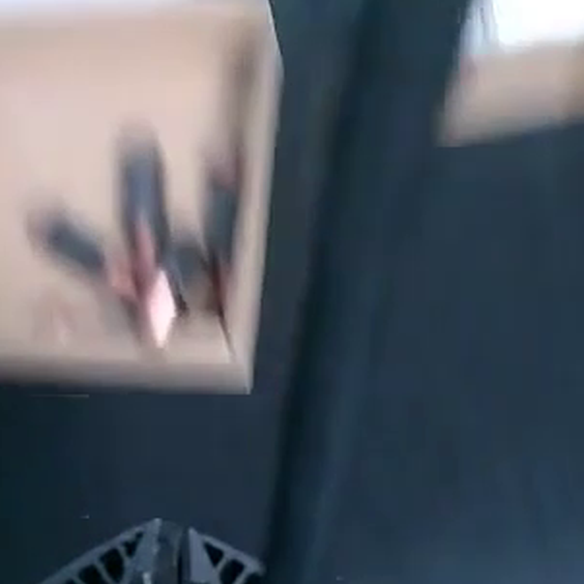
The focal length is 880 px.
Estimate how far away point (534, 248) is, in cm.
36.0
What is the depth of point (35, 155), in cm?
43.0
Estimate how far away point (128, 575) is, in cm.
11.6
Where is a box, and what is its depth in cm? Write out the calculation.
Position in the image: (60, 366)
Edges: (58, 381), (87, 2)
Span in pixels = √((87 - 58)² + (381 - 2)²) = 380 px
True span ≈ 17.2 cm
Distance from the camera = focal length · true span / span in pixels = 880 · 17.2 / 380 = 39.8 cm
